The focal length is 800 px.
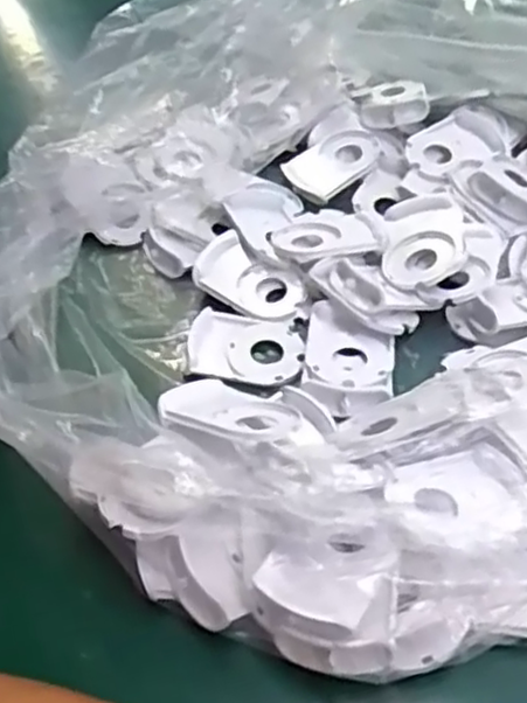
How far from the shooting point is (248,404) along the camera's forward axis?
48.8 centimetres

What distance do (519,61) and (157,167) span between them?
322 mm

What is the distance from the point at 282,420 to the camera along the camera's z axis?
0.464 meters

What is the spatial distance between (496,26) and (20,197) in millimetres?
450

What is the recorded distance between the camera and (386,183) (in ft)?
2.213

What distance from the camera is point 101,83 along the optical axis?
0.726 meters

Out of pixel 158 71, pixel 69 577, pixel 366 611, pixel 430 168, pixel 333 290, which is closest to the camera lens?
pixel 366 611

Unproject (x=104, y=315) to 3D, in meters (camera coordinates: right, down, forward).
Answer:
(-0.119, -0.027, 0.590)

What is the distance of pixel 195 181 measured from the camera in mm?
655

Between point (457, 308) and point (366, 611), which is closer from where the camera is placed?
point (366, 611)

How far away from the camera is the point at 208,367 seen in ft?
1.777

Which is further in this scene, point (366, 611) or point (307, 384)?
point (307, 384)

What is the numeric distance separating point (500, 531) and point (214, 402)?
0.181m

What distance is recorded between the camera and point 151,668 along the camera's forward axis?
0.426 m

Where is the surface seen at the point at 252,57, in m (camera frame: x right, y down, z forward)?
(-0.010, -0.283, 0.764)

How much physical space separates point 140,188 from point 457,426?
333 millimetres

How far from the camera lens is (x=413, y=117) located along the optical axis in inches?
27.80

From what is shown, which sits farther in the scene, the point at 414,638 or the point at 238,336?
the point at 238,336

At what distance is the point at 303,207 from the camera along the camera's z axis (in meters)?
0.680

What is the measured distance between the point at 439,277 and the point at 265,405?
6.46 inches

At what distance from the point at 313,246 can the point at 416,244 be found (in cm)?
7.6

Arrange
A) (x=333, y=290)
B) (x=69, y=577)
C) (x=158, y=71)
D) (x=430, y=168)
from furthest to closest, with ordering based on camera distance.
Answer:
(x=158, y=71), (x=430, y=168), (x=333, y=290), (x=69, y=577)

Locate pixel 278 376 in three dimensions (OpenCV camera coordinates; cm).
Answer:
(1.0, 1.7, 53.9)
